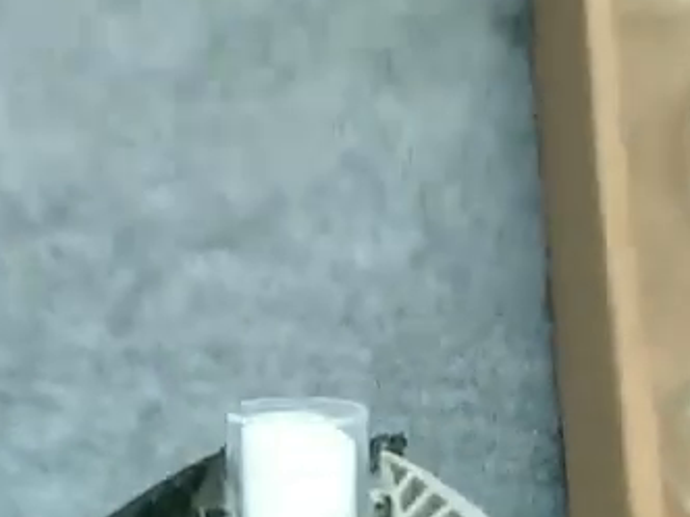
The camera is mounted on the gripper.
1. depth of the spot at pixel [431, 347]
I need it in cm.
20.1 centimeters
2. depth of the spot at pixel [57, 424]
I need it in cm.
19.5 centimeters
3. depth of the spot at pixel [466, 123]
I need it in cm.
20.5 centimeters
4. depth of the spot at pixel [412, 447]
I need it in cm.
19.8 centimeters
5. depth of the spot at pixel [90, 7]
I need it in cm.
20.3 centimeters
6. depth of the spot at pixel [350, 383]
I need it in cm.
19.9 centimeters
